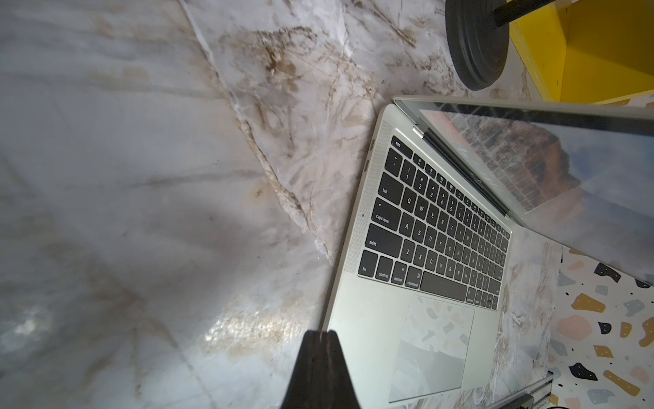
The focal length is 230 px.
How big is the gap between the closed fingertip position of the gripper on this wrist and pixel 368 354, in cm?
9.8

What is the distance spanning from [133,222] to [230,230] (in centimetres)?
3.8

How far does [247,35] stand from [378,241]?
0.465 ft

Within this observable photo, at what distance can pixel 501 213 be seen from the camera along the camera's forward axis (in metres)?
0.295

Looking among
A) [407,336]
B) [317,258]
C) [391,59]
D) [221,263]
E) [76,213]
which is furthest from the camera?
[407,336]

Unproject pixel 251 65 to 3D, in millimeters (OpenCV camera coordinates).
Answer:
(-37, -70, 117)

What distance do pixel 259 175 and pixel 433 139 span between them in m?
0.151

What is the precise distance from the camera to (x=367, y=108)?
0.165 metres

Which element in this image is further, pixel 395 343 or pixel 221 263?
pixel 395 343

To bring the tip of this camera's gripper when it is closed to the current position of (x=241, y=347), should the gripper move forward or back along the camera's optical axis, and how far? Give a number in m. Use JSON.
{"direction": "forward", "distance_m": 0.029}

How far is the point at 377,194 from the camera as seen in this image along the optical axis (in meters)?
0.168

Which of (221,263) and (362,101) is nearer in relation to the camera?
(221,263)

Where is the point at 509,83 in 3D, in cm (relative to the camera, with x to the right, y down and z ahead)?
(25.0, -16.2, 30.6)

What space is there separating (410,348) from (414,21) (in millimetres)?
260

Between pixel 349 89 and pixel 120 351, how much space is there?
0.177 m

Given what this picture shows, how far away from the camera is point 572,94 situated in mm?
401

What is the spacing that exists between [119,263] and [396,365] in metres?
0.204

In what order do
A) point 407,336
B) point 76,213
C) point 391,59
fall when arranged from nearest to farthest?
1. point 76,213
2. point 391,59
3. point 407,336

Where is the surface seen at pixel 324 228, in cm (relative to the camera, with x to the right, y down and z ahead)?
(0.1, 1.0, 15.1)

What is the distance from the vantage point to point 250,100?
11.9cm

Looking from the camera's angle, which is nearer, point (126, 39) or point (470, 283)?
point (126, 39)

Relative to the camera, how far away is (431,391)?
228mm

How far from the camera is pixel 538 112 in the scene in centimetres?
11.1

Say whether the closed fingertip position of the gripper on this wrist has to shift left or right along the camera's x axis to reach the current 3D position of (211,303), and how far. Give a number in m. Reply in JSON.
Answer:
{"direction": "left", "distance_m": 0.056}

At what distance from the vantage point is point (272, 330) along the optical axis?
0.134 metres

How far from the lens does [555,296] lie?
1.809 ft

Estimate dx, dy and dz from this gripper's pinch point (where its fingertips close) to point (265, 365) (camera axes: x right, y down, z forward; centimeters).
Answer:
(-3.3, 3.3, 3.8)
